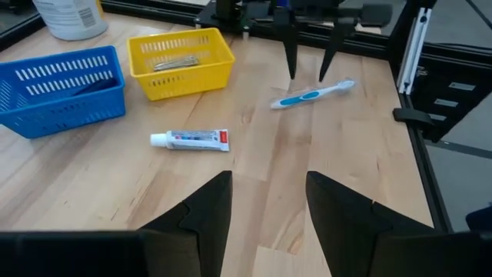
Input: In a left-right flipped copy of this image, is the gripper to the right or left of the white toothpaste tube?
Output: Left
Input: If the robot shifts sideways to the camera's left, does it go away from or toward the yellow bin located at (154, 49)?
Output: Toward
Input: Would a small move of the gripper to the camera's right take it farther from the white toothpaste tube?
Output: Yes
